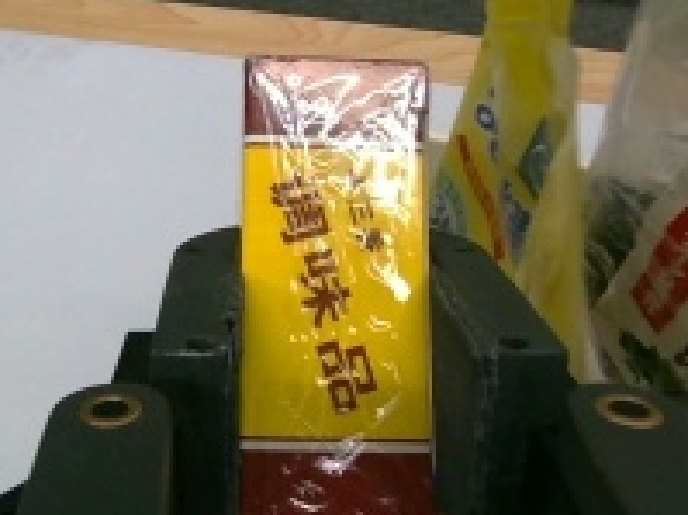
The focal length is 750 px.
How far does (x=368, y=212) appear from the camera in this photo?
3.82 inches

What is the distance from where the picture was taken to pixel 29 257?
0.357 m

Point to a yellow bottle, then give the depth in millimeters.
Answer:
[523, 88], 164 millimeters

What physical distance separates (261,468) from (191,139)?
0.323 meters

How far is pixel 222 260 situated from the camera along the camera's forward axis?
98mm

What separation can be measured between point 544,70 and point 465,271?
79 millimetres

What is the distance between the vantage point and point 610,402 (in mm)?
76

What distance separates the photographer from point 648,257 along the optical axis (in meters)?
0.186

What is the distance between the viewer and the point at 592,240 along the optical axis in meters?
0.213

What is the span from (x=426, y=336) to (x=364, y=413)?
0.012 m

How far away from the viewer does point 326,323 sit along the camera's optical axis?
0.311 feet

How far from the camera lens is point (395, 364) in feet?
0.311

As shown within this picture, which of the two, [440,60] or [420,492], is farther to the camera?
[440,60]

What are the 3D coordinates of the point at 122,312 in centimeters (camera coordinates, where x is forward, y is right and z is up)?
(33.9, -10.3, -2.6)

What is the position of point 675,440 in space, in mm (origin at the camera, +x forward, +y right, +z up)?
(70, 29, -16)

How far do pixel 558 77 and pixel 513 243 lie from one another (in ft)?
0.143

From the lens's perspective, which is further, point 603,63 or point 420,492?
point 603,63

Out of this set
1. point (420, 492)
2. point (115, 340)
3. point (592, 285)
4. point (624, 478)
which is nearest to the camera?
point (624, 478)
